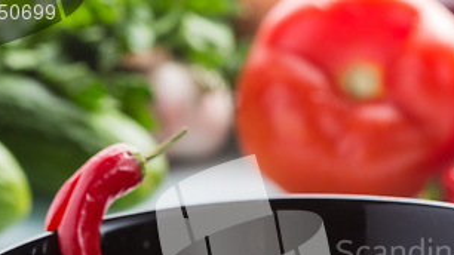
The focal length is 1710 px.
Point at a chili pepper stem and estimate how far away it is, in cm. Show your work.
Pixel: (158, 148)
Opposite edges: (137, 160), (186, 131)
Size in the image = √((186 − 137)² + (160 − 131)²) = 57 px
Real size ≈ 1.4 cm
Depth = focal length × real size ÷ size in the image = 1710 × 1.4 ÷ 57 = 42.0 cm
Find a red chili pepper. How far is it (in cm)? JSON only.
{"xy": [88, 221], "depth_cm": 41.3}
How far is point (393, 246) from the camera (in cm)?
42.6
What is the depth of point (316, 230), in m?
0.428
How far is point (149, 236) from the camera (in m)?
0.424
